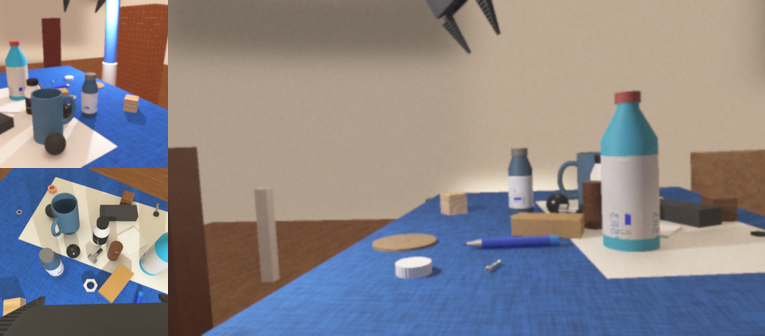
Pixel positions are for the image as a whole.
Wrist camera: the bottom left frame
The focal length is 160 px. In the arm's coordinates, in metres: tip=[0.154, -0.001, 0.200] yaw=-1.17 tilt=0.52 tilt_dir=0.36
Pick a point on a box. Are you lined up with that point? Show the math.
Box: pixel (116, 282)
Where the gripper would land: (92, 307)
Gap right in the picture ≈ 0.060 m
Gap up in the picture ≈ 0.058 m
Picture right, in the arm's axes = (cos(yaw), sin(yaw)) = (cos(-1.17), sin(-1.17)) = (0.390, -0.921)
Picture up, in the arm's axes = (-sin(yaw), cos(yaw)) = (0.921, 0.390)
Move = gap right × picture right + gap up × picture up = 0.060 × (0.390, -0.921) + 0.058 × (0.921, 0.390) = (0.077, -0.033) m
Goal = tip + move = (0.154, -0.001) + (0.077, -0.033) = (0.231, -0.034) m
Distance to move = √(0.077² + (-0.033)²) = 0.084 m
Lined up (within 0.02 m)? 0.084 ≥ 0.02, so no
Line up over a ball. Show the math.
Ball: pixel (73, 251)
Where the gripper would land: (92, 307)
Gap right in the picture ≈ -0.050 m
Gap up in the picture ≈ 0.142 m
Picture right, in the arm's axes = (cos(yaw), sin(yaw)) = (cos(-1.17), sin(-1.17)) = (0.390, -0.921)
Picture up, in the arm's axes = (-sin(yaw), cos(yaw)) = (0.921, 0.390)
Move = gap right × picture right + gap up × picture up = -0.050 × (0.390, -0.921) + 0.142 × (0.921, 0.390) = (0.111, 0.101) m
Goal = tip + move = (0.154, -0.001) + (0.111, 0.101) = (0.265, 0.100) m
Distance to move = √(0.111² + 0.101²) = 0.150 m
Lined up before moving (within 0.02 m)? 0.150 ≥ 0.02, so no
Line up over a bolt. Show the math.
Bolt: pixel (93, 257)
Where the gripper would land: (92, 307)
Gap right in the picture ≈ 0.005 m
Gap up in the picture ≈ 0.128 m
Picture right, in the arm's axes = (cos(yaw), sin(yaw)) = (cos(-1.17), sin(-1.17)) = (0.390, -0.921)
Picture up, in the arm's axes = (-sin(yaw), cos(yaw)) = (0.921, 0.390)
Move = gap right × picture right + gap up × picture up = 0.005 × (0.390, -0.921) + 0.128 × (0.921, 0.390) = (0.120, 0.045) m
Goal = tip + move = (0.154, -0.001) + (0.120, 0.045) = (0.274, 0.044) m
Distance to move = √(0.120² + 0.045²) = 0.128 m
Lined up before moving (within 0.02 m)? 0.128 ≥ 0.02, so no
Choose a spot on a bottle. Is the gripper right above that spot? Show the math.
Bottle: pixel (51, 262)
Where the gripper would land: (92, 307)
Gap right in the picture ≈ -0.090 m
Gap up in the picture ≈ 0.090 m
Picture right, in the arm's axes = (cos(yaw), sin(yaw)) = (cos(-1.17), sin(-1.17)) = (0.390, -0.921)
Picture up, in the arm's axes = (-sin(yaw), cos(yaw)) = (0.921, 0.390)
Move = gap right × picture right + gap up × picture up = -0.090 × (0.390, -0.921) + 0.090 × (0.921, 0.390) = (0.048, 0.118) m
Goal = tip + move = (0.154, -0.001) + (0.048, 0.118) = (0.202, 0.117) m
Distance to move = √(0.048² + 0.118²) = 0.127 m
Lined up (within 0.02 m)? 0.127 ≥ 0.02, so no
